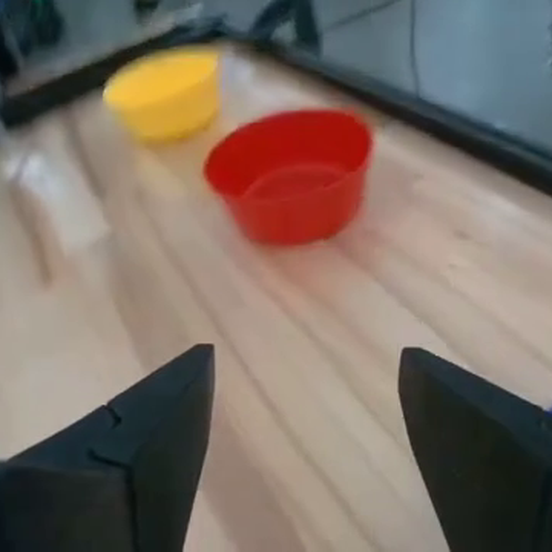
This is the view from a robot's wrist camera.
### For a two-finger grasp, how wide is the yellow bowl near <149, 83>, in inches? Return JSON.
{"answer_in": 4.5}

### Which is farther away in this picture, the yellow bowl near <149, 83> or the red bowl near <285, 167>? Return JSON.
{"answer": "yellow bowl"}

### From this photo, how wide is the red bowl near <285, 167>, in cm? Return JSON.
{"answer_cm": 11.1}

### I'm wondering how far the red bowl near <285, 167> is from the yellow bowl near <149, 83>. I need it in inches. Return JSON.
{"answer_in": 8.9}

